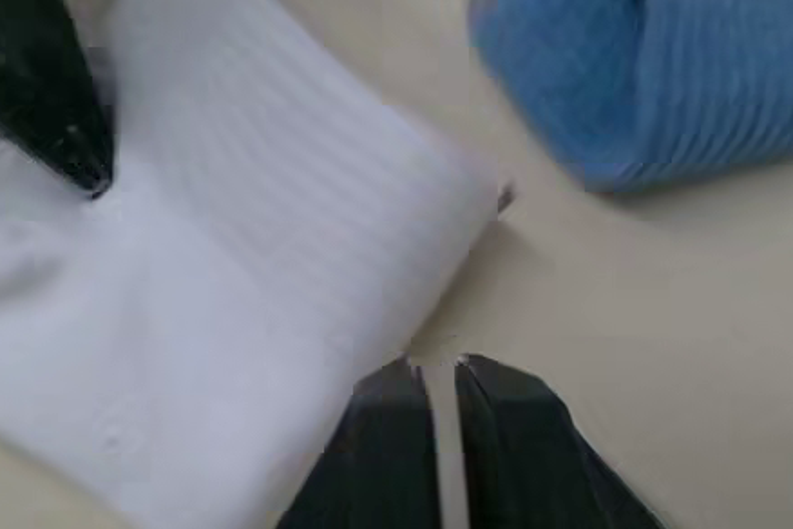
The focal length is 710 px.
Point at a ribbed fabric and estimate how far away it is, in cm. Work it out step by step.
Position in the image: (167, 336)
Edges: (27, 450), (340, 68)
Span in pixels = √((340 - 27)² + (450 - 68)²) = 494 px
Real span ≈ 8.7 cm
Distance from the camera = focal length · real span / span in pixels = 710 · 8.7 / 494 = 12.5 cm
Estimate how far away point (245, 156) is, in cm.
13.1
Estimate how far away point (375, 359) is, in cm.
11.5
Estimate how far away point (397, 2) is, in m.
0.17
